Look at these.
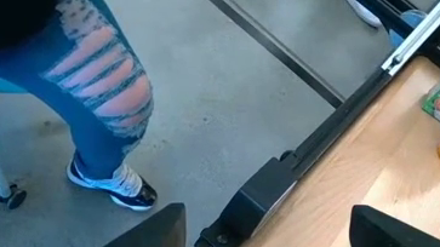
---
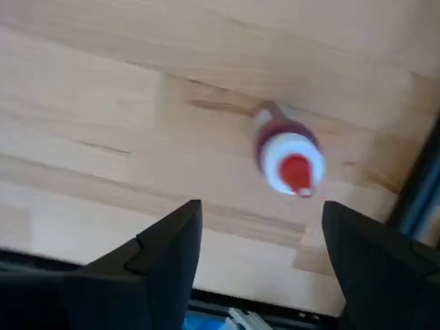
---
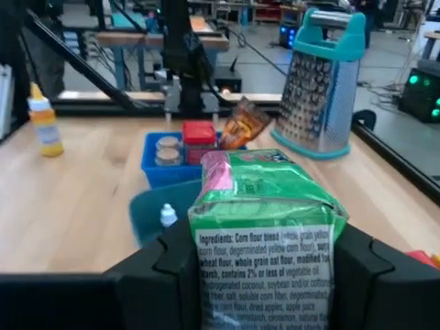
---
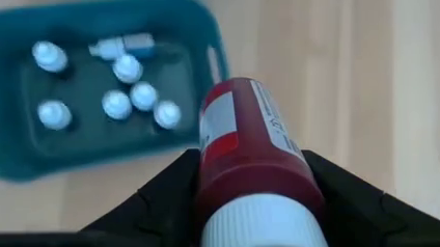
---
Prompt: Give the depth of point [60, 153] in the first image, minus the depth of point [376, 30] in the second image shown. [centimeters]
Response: 105 cm

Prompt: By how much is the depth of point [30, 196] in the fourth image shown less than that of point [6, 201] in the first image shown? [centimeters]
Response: 82 cm

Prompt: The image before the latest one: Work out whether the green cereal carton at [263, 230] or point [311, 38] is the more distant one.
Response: point [311, 38]

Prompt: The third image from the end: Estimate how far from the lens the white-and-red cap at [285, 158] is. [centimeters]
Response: 13 cm

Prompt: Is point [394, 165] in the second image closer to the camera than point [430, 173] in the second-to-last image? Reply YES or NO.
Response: YES

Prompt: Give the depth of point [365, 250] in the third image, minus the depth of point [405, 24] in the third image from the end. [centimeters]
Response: -13 cm

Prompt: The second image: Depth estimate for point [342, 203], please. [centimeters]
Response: 25 cm

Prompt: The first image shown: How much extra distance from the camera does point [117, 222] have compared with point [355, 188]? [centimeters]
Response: 79 cm

